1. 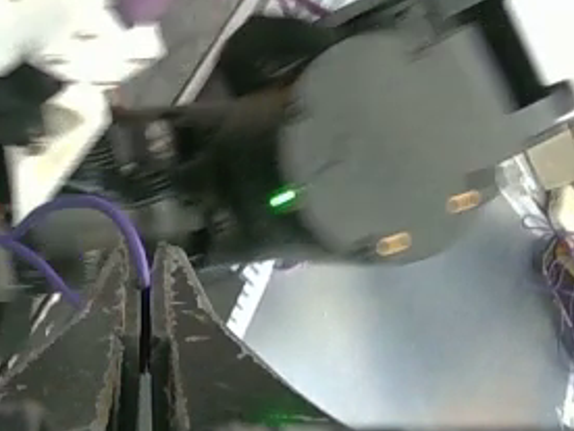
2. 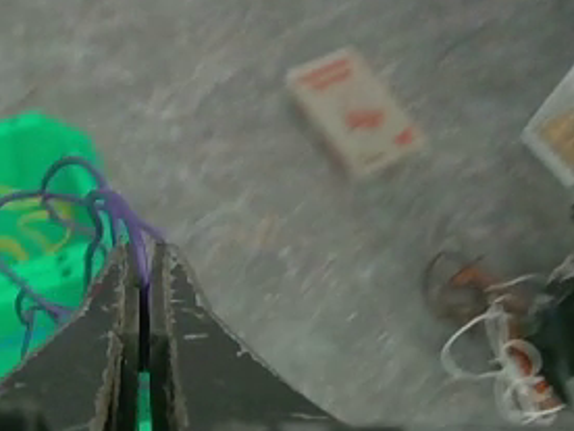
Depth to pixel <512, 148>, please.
~717 mm.
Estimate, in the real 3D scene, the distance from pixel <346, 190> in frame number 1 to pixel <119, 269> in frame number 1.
~74 mm.
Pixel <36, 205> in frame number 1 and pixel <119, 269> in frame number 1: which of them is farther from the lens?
Pixel <36, 205> in frame number 1.
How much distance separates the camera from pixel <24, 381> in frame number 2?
~85 mm.
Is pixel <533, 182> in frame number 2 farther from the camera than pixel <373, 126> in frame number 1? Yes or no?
Yes.
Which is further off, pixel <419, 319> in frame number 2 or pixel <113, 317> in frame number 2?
Pixel <419, 319> in frame number 2.
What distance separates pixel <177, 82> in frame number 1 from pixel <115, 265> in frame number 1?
~443 mm.
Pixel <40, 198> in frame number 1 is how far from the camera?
~198 mm.
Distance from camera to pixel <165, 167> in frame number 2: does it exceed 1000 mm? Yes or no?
No.
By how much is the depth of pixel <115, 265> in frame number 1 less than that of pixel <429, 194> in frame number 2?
548 mm.
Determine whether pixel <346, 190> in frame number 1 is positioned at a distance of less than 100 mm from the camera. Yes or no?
No.
